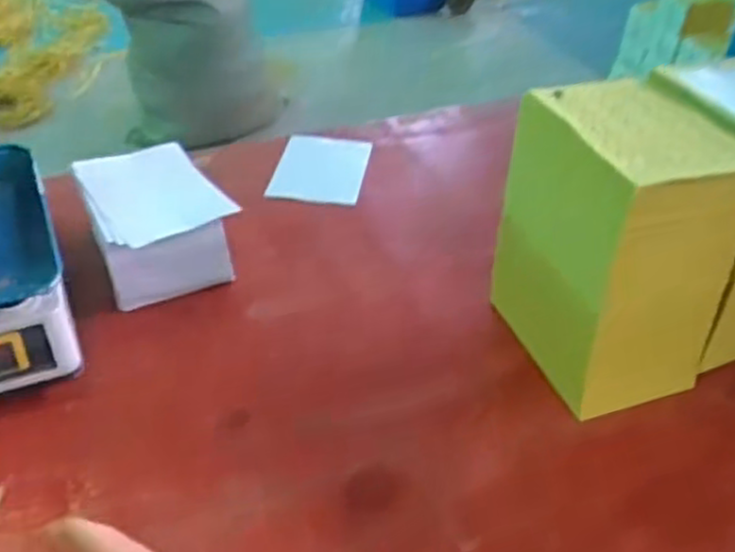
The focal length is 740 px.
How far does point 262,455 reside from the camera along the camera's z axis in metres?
0.58

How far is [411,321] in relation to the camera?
0.68 metres

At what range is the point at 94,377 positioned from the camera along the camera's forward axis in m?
0.63

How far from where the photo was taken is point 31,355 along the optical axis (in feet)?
1.94

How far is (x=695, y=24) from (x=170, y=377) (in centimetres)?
215.3

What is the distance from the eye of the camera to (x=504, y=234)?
679 mm

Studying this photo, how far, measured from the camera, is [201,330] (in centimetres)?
67.5

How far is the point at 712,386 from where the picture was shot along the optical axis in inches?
25.63

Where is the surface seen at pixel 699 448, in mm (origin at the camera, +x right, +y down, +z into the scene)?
(259, 135, 575)

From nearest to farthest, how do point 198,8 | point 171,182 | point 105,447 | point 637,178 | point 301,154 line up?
point 637,178
point 105,447
point 171,182
point 301,154
point 198,8

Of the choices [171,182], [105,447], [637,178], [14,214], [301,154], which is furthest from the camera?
[301,154]

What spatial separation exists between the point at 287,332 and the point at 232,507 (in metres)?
0.17

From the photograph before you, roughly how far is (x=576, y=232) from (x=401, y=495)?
243mm

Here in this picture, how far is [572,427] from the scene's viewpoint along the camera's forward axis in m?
0.61

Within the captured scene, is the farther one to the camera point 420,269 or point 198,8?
point 198,8

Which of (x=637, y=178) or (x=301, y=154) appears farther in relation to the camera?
(x=301, y=154)

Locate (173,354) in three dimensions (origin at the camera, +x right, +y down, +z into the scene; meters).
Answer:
(-0.172, 0.070, 0.652)

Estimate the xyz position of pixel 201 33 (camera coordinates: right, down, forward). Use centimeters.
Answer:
(-47.9, -70.0, 212.7)

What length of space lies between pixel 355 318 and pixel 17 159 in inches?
13.99

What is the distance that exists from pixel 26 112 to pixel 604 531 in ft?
8.34

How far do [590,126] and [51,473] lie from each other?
487mm

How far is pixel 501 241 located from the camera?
68.6 cm
